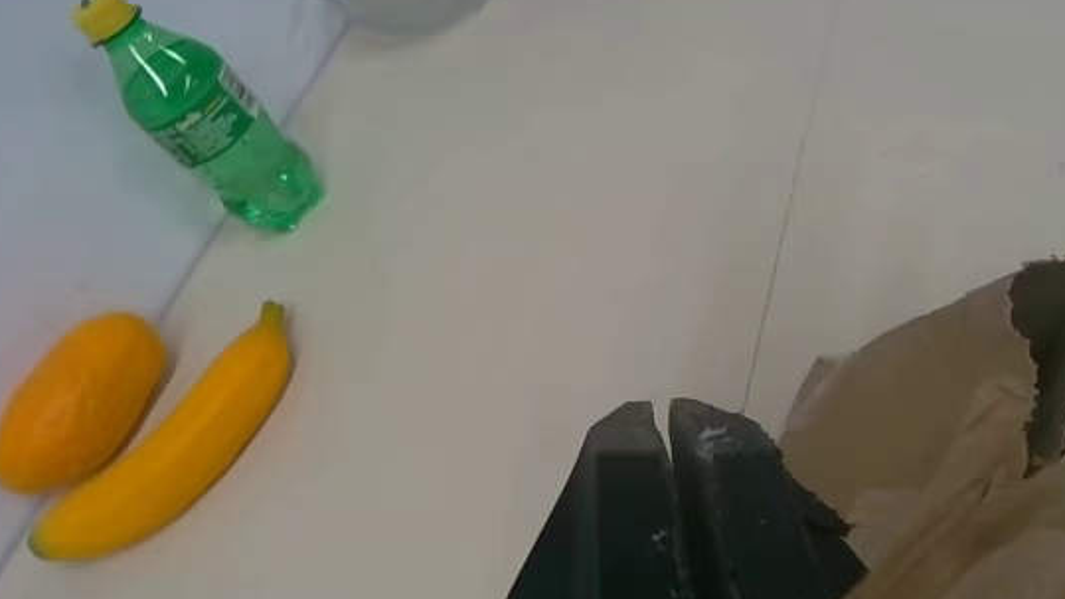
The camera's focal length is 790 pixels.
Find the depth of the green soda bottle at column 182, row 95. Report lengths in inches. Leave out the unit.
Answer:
17.1
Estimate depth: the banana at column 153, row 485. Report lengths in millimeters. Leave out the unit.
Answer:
390
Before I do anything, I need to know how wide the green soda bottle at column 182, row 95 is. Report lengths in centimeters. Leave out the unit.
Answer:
5.8
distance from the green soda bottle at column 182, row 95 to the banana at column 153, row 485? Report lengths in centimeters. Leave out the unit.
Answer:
21.5
